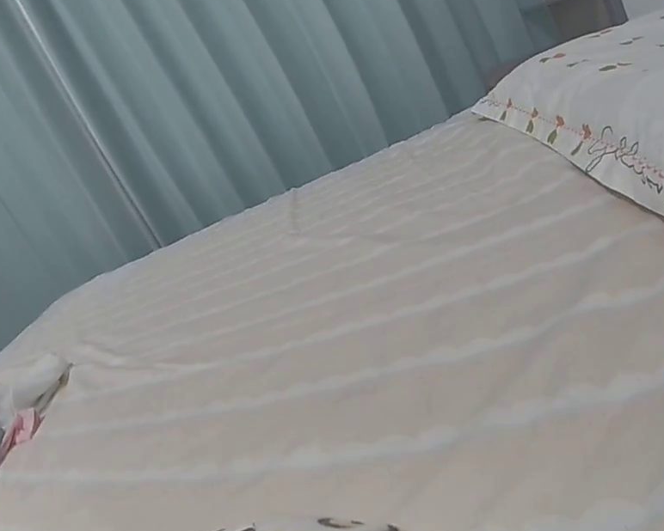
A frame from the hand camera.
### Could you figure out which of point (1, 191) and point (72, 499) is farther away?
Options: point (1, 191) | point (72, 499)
point (1, 191)

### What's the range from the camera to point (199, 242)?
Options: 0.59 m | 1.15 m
1.15 m

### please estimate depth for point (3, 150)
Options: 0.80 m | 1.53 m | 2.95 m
1.53 m

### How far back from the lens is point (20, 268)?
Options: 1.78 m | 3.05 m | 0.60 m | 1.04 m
1.78 m

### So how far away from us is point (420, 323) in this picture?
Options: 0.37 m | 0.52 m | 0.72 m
0.37 m

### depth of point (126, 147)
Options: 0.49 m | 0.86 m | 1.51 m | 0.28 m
1.51 m

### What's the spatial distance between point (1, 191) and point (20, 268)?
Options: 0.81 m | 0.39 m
0.39 m

